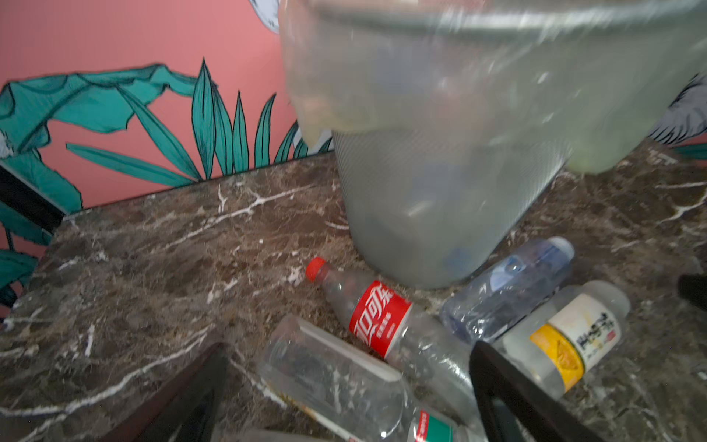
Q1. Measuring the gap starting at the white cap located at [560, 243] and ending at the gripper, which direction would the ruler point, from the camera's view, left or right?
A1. left

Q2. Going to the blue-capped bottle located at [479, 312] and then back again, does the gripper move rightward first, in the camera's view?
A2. yes

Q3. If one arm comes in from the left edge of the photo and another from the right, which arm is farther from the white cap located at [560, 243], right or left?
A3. left

